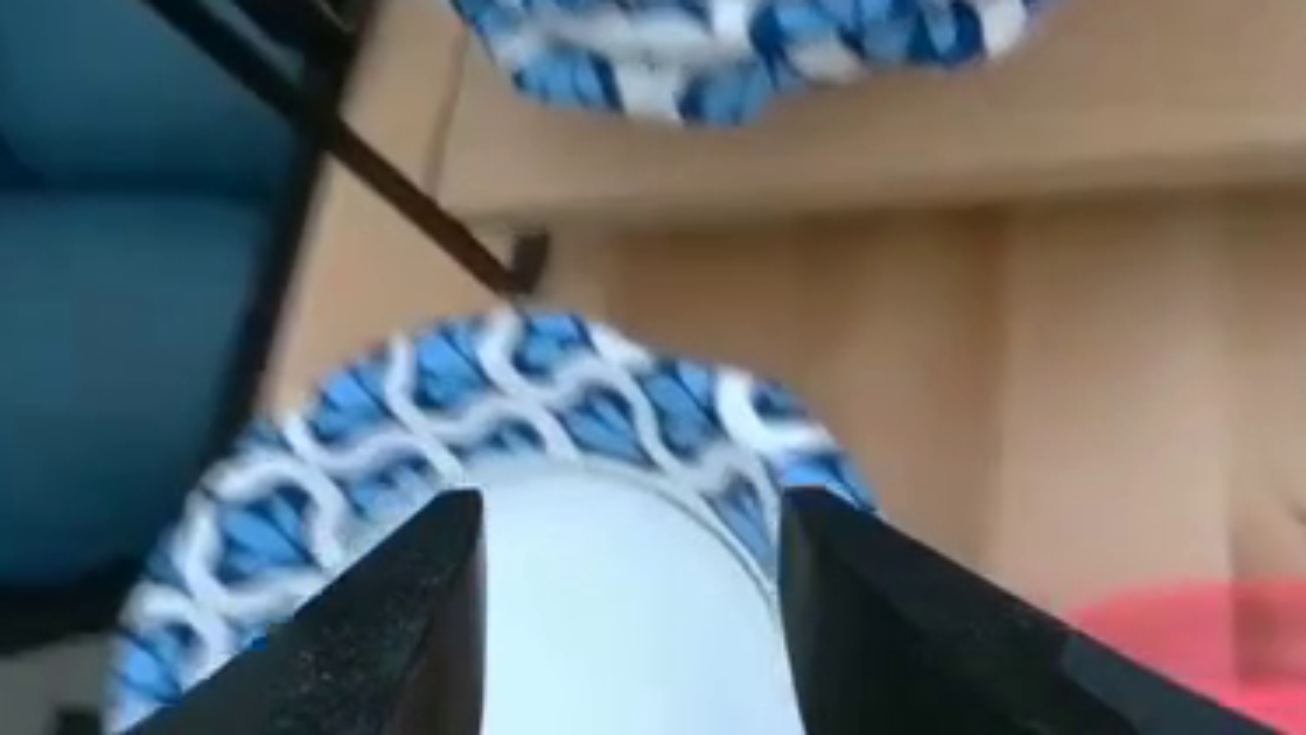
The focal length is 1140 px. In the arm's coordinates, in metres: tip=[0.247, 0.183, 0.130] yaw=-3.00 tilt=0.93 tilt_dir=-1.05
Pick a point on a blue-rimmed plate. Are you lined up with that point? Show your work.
Blue-rimmed plate: pixel (519, 617)
Going straight down, the gripper lands at: (914, 732)
Offset right in the image ~ -0.085 m
Offset up in the image ~ 0.031 m
Image right, in the arm's axes = (cos(yaw), sin(yaw)) = (cos(-3.00), sin(-3.00)) = (-0.990, -0.141)
Image up, in the arm's axes = (-sin(yaw), cos(yaw)) = (0.141, -0.990)
Move = offset right * image right + offset up * image up = -0.085 * (-0.990, -0.141) + 0.031 * (0.141, -0.990) = (0.089, -0.019) m
Goal = tip + move = (0.247, 0.183) + (0.089, -0.019) = (0.336, 0.164) m
Distance to move = sqrt(0.089**2 + (-0.019)**2) = 0.091 m
Lined up (within 0.02 m)? 0.091 >= 0.02, so no
